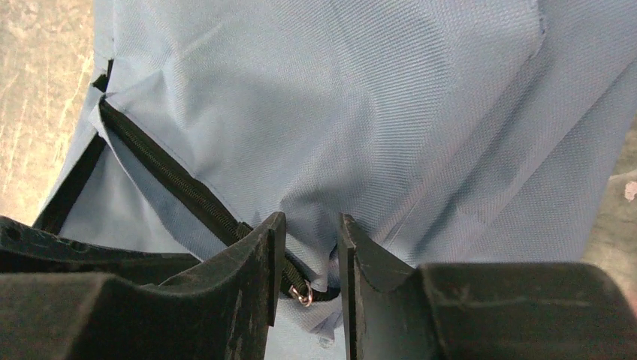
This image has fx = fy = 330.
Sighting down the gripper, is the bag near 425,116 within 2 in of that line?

nope

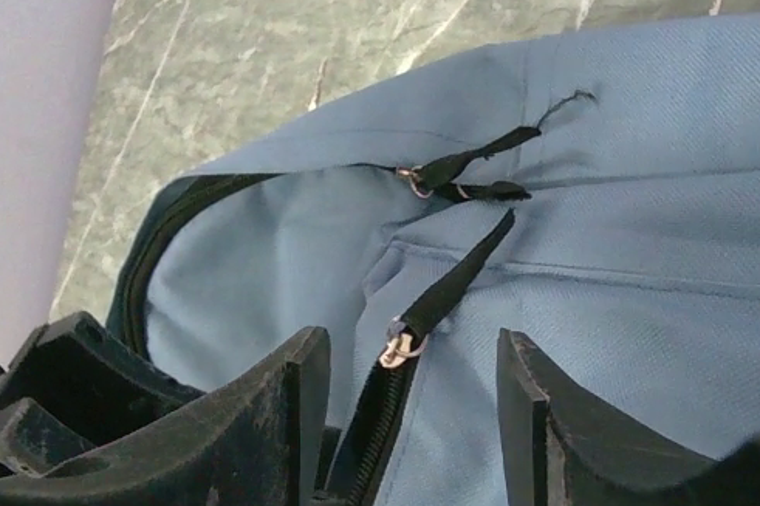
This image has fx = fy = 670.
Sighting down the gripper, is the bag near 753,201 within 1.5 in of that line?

nope

